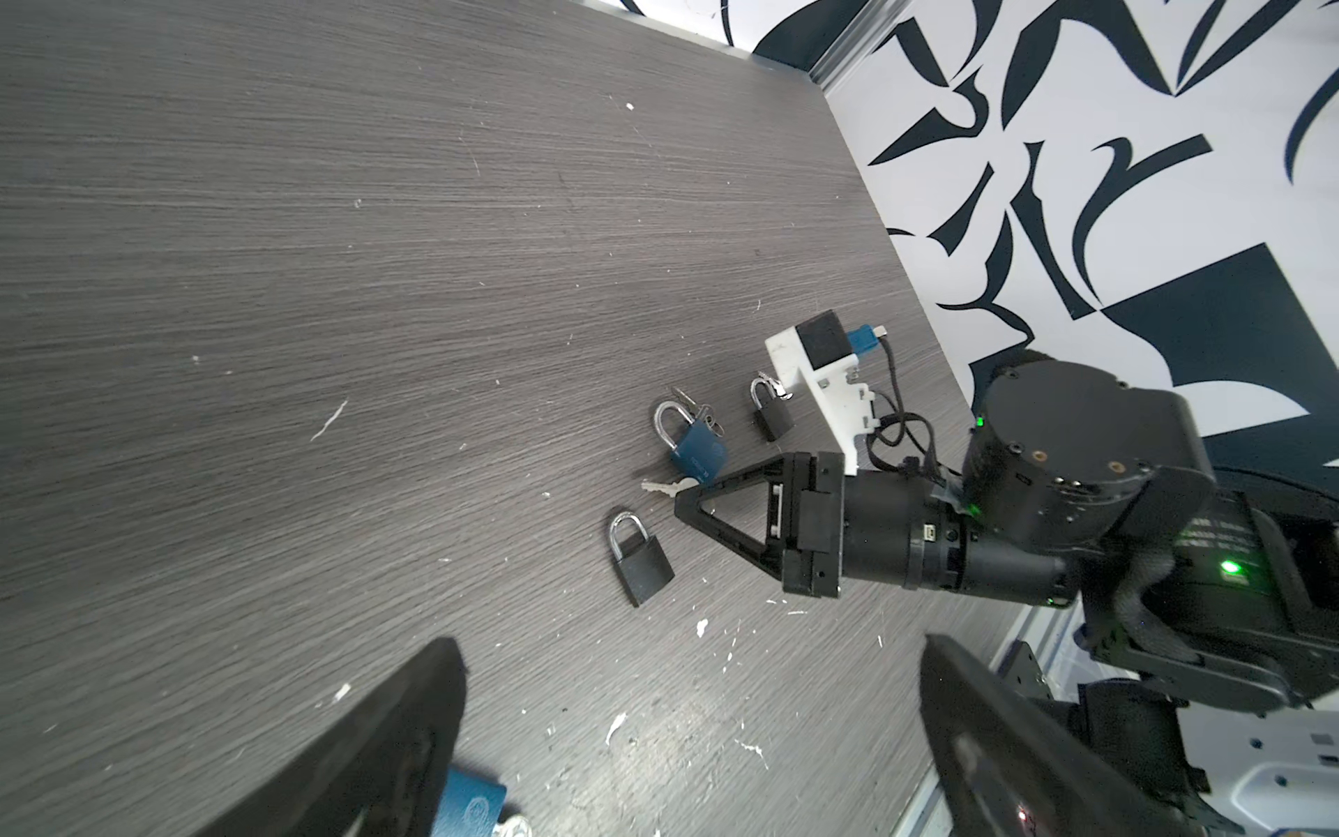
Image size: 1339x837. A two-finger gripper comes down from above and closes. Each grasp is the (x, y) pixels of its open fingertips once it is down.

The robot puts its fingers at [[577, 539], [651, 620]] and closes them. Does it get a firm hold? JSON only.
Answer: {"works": false, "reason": "slips"}

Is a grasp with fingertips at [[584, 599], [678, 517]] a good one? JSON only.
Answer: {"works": false, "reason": "blocked"}

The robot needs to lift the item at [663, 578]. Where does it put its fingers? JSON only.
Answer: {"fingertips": [[607, 595], [665, 542]]}

